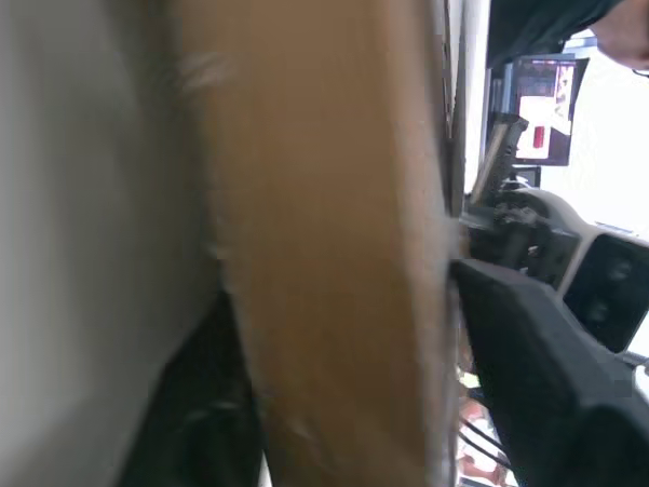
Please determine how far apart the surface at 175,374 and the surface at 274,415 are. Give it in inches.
My estimate is 0.6in.

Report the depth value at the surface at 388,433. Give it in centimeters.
I'd estimate 6.3cm.

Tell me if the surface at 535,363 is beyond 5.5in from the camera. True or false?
False

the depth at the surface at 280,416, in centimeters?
Close to 6.4cm.

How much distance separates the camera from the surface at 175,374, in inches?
Approximately 2.4in.

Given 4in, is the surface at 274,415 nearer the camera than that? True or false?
True

